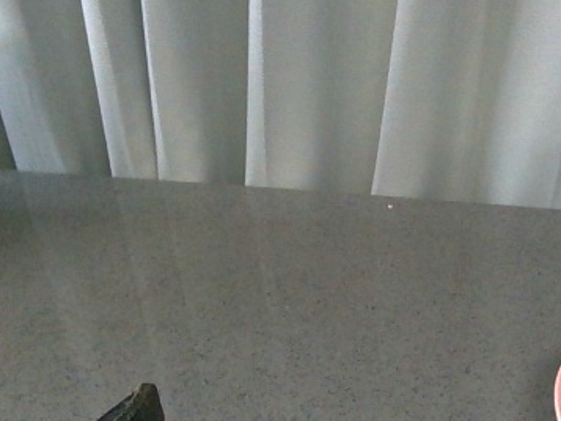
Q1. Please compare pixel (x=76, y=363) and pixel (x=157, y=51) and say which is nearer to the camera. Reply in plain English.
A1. Comparing how far pixel (x=76, y=363) and pixel (x=157, y=51) are from the camera, the nearer is pixel (x=76, y=363).

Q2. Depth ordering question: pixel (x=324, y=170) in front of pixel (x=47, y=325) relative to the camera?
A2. no

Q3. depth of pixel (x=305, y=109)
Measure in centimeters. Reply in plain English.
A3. Along the camera's viewing axis, pixel (x=305, y=109) is 70.8 cm out.

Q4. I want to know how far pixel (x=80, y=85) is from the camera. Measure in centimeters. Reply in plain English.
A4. The distance from the camera to pixel (x=80, y=85) is 79.2 cm.

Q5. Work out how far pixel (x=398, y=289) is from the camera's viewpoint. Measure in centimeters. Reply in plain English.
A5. From the viewpoint of this photo, pixel (x=398, y=289) is 55.7 cm away.

